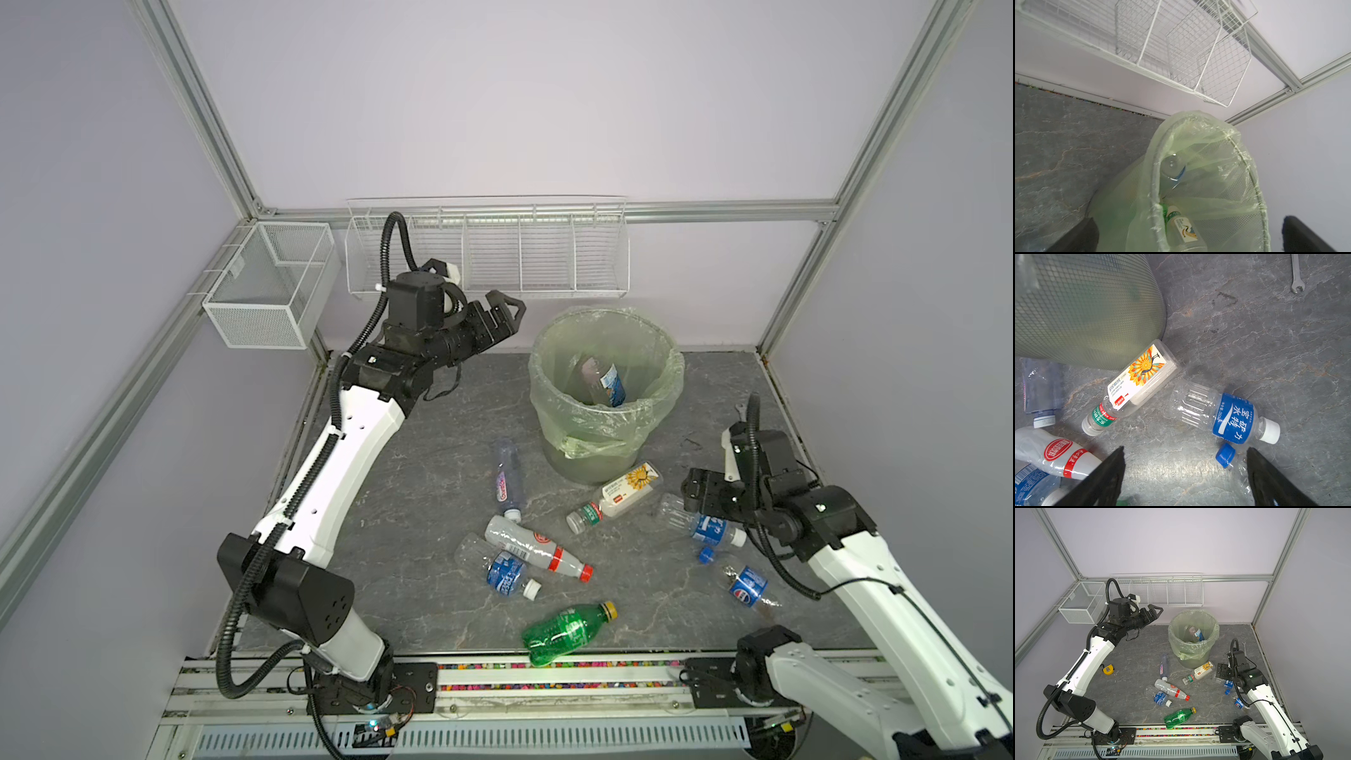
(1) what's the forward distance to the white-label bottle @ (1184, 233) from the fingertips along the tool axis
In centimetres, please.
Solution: 18.0
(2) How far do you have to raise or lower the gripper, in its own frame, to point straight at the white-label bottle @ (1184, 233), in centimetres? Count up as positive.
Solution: -26.2
